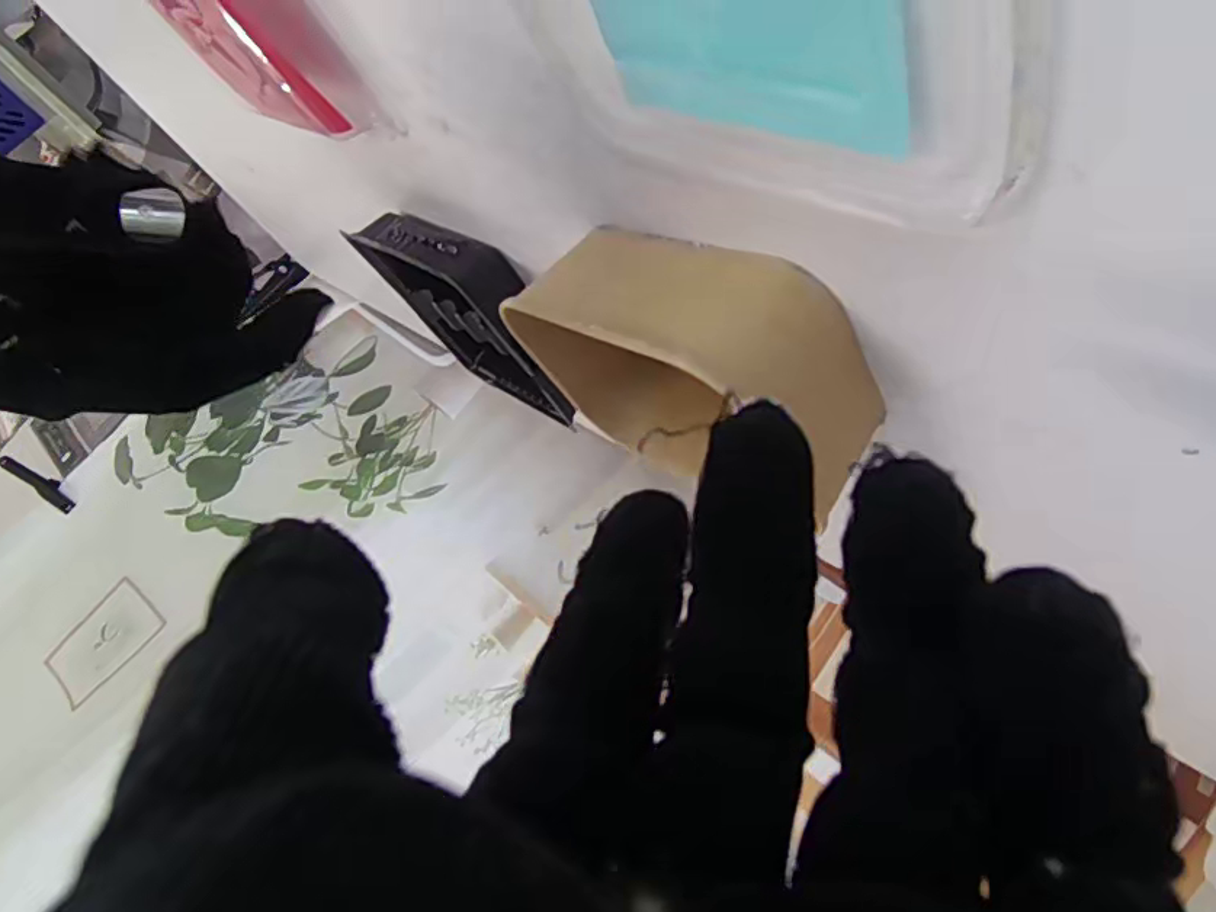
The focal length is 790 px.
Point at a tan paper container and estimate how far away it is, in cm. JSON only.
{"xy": [671, 328], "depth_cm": 27.3}
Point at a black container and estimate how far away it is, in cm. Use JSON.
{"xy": [439, 266], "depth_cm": 43.3}
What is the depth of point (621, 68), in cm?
24.3
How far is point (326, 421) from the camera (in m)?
0.975
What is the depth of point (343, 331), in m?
1.051
